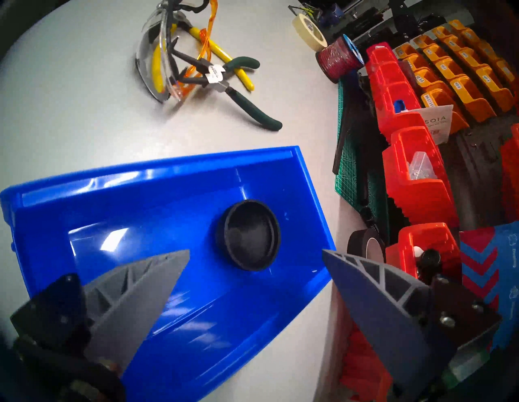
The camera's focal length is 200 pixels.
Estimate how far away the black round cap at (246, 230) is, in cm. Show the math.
Real span ≈ 5.7 cm
Edge pixels: (229, 207), (271, 264)
Span in pixels = √((271 − 229)² + (264 − 207)²) = 71 px
Distance = focal length × real span ÷ span in pixels = 200 × 5.7 ÷ 71 = 16.1 cm
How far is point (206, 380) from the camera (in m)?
0.075
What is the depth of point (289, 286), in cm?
14.2
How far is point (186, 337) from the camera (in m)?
0.114
